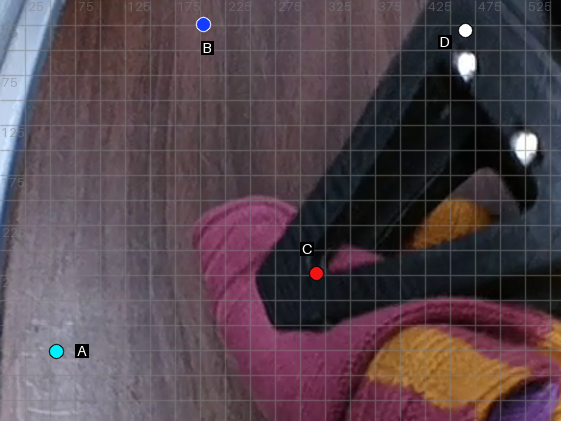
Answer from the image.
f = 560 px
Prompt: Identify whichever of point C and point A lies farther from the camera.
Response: point A

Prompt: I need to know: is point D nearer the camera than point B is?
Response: Yes

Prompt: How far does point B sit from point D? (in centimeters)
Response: 12.4

